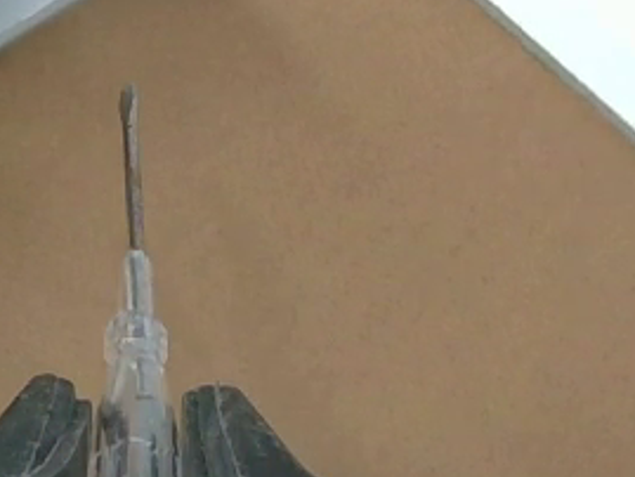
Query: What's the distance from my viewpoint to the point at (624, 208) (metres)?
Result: approximately 0.276 m
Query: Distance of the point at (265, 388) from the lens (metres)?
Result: approximately 0.242 m
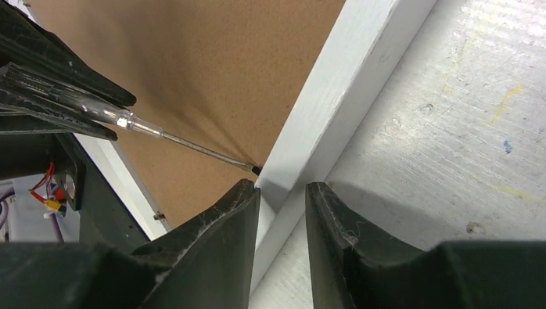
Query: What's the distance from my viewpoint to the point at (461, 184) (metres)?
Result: approximately 0.118 m
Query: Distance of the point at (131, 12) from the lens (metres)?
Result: approximately 0.228 m
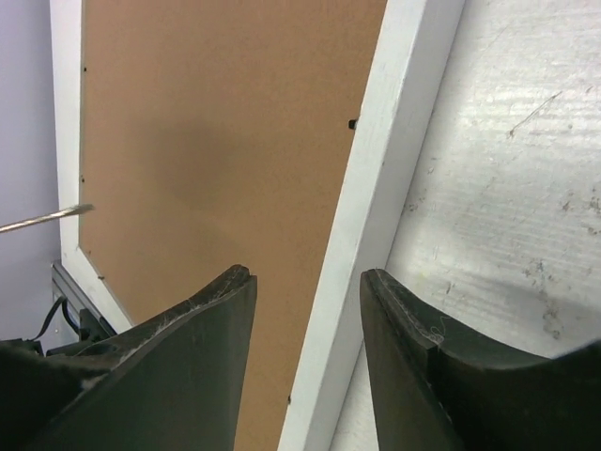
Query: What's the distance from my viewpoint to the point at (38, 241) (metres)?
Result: approximately 0.732 m
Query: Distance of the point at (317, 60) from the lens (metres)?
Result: approximately 0.194 m
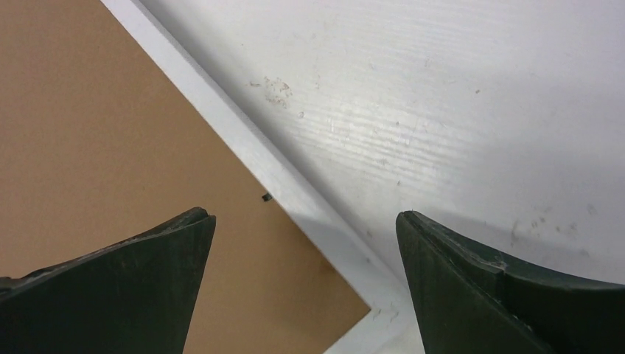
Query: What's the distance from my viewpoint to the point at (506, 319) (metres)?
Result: approximately 0.069 m
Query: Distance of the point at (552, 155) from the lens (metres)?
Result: approximately 0.159 m
